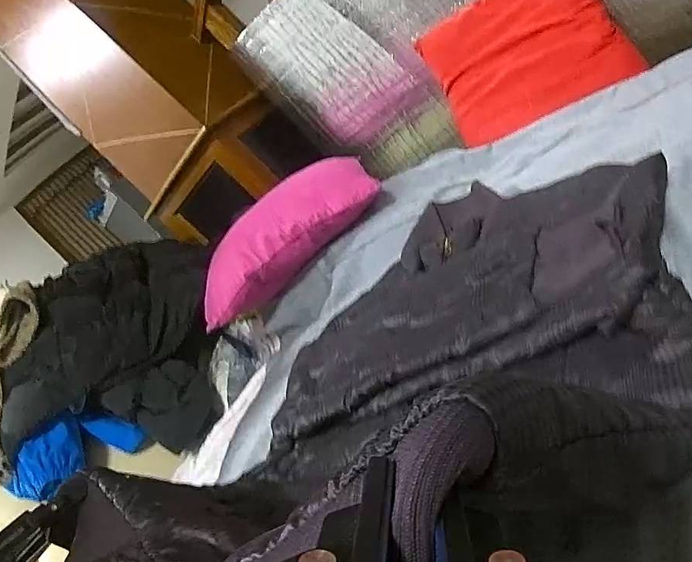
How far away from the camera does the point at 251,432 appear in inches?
28.20

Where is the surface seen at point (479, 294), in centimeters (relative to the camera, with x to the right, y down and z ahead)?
(11.4, 1.0, 39.5)

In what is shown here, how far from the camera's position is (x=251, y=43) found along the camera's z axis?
105.7cm

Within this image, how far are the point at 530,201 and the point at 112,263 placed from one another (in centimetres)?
86.6

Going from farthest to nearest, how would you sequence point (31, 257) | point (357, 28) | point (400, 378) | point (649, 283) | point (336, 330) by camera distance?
point (31, 257) > point (357, 28) > point (336, 330) > point (400, 378) > point (649, 283)

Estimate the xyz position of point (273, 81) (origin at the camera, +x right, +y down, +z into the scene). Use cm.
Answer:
(-19.4, -50.8, 112.6)

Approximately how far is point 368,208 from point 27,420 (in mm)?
743

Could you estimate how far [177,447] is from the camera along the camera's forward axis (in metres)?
0.835

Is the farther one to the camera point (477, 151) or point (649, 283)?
point (477, 151)

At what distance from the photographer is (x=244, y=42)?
1.061 m

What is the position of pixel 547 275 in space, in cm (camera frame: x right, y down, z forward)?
(15.2, -0.6, 33.9)

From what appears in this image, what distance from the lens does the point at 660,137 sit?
0.417 meters

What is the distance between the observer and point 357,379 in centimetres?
45.0

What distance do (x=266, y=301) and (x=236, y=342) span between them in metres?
0.120

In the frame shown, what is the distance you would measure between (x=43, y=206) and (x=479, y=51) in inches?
163.04

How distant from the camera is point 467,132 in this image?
0.849 meters

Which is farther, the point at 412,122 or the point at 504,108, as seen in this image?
the point at 412,122

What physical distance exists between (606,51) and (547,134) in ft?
0.720

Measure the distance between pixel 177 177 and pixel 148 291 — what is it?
0.387m

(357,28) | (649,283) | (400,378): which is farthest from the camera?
(357,28)

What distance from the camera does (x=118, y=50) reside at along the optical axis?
37.91 inches

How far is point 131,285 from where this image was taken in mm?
920

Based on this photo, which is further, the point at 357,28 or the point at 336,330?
the point at 357,28
